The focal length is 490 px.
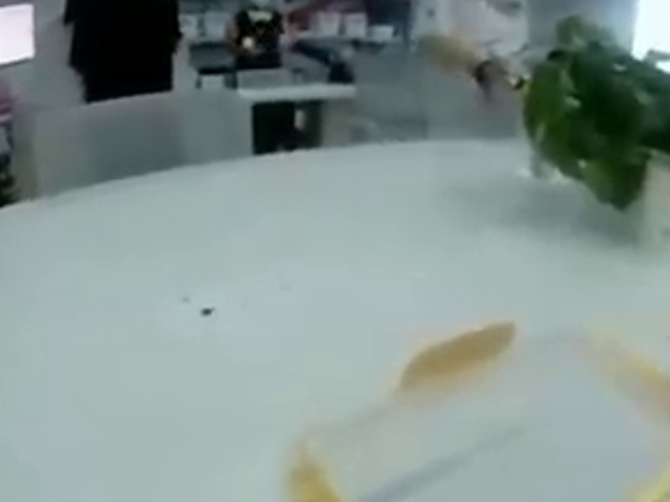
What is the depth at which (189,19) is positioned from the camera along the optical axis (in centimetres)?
379.6

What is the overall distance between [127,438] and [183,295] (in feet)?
0.609

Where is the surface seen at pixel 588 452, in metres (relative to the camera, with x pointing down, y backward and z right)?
(0.114, -0.240, 0.148)

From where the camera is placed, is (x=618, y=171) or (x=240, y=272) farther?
(x=618, y=171)

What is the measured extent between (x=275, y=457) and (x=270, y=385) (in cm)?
6.5

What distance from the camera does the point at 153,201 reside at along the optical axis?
73.6 cm

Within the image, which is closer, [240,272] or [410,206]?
[240,272]

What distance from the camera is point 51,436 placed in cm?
25.7

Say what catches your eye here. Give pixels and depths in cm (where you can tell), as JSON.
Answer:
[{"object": "plant", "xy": [636, 120], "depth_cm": 50.7}, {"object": "clear plastic container", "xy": [509, 447]}, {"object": "white table", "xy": [37, 420], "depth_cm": 27.1}]

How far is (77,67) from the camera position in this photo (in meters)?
1.744

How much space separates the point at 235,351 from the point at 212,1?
439.8cm

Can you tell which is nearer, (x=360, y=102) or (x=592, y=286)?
(x=592, y=286)

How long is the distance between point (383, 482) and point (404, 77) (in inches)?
73.34

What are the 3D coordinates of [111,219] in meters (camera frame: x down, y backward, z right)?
(-0.055, -0.665, -0.327)

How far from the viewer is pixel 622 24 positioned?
13.871 feet

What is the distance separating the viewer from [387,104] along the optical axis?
1.882 meters

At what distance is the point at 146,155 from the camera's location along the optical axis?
898mm

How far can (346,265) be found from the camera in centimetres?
48.2
